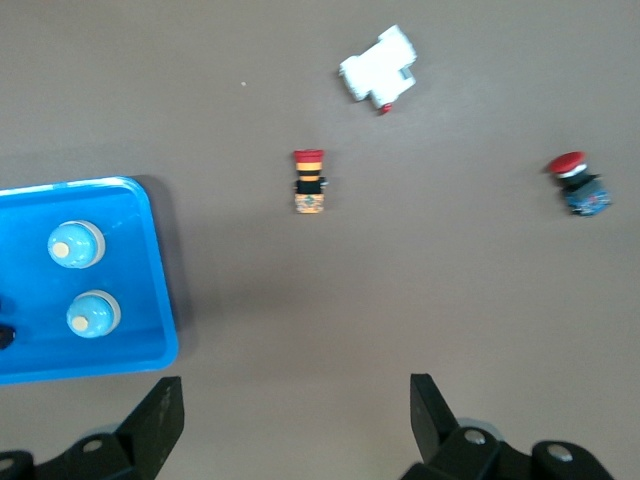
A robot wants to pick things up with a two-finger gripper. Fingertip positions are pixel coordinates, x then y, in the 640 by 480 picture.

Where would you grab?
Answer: [[347, 53], [409, 95]]

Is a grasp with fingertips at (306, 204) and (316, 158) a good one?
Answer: No

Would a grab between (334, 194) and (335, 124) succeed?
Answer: No

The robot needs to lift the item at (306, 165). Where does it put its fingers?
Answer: [[288, 182], [334, 180]]

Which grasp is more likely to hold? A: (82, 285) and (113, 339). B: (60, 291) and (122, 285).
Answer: A

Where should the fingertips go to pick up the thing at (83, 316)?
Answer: [[77, 287], [116, 336]]

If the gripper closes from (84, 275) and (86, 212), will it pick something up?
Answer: Yes

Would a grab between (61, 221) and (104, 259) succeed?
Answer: Yes

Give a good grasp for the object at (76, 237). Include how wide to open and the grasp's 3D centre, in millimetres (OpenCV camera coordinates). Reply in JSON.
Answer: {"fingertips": [[66, 213], [94, 272]], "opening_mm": 84, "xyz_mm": [-317, 2, 504]}

